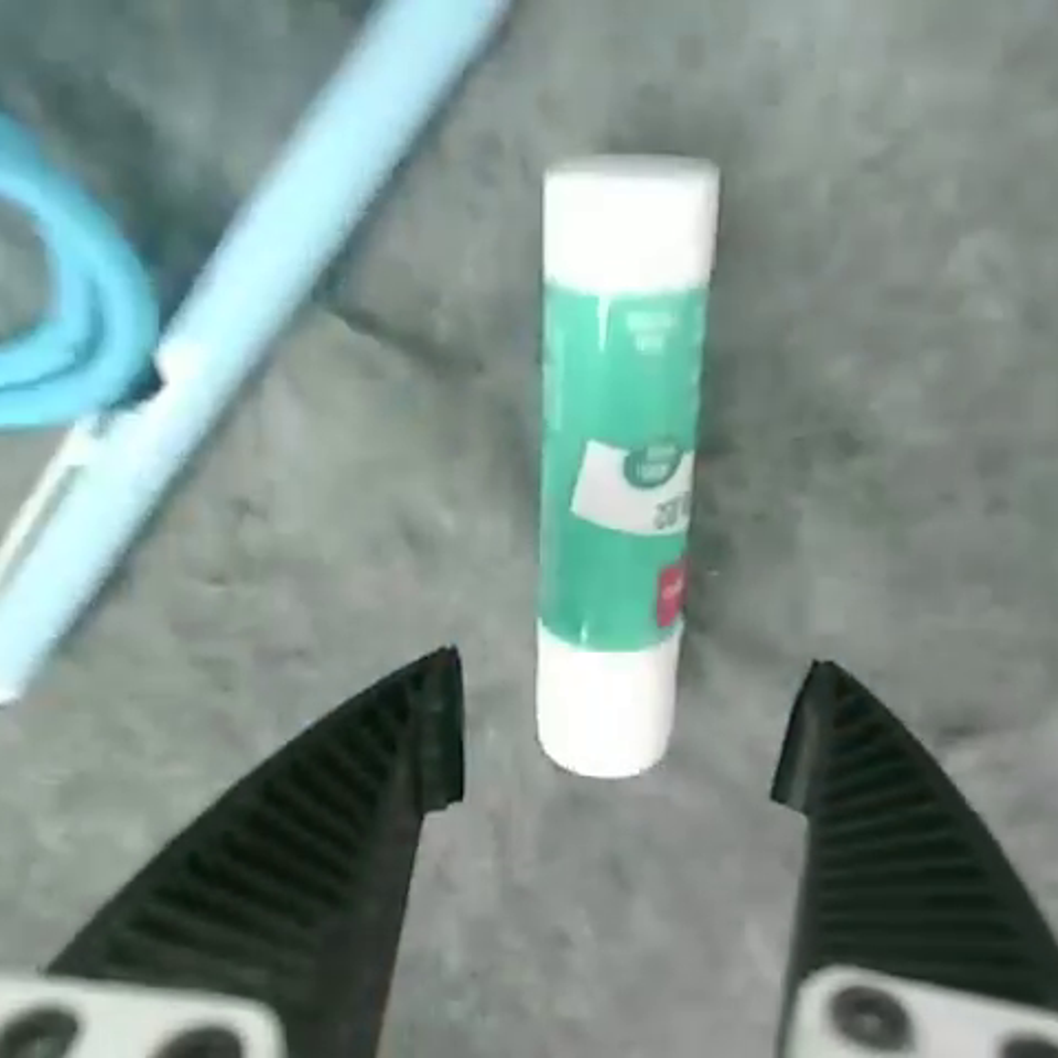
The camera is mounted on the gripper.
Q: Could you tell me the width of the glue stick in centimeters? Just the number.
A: 2
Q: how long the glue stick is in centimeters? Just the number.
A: 9
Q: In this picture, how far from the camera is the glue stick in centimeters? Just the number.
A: 13
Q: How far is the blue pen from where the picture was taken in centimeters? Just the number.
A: 13
